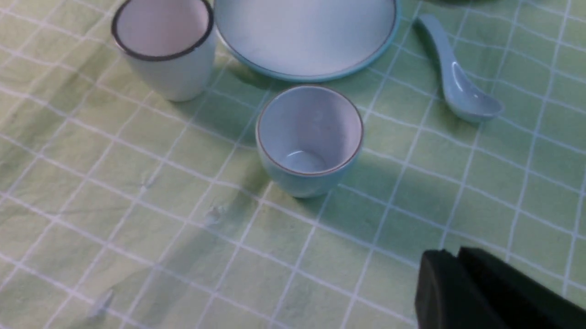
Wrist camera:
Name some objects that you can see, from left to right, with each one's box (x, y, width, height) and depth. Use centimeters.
white cup: [111, 0, 106, 101], 36.3 cm
light blue plate: [214, 0, 187, 83], 40.4 cm
light blue cup: [255, 85, 109, 113], 34.4 cm
light blue spoon: [418, 14, 87, 108], 37.9 cm

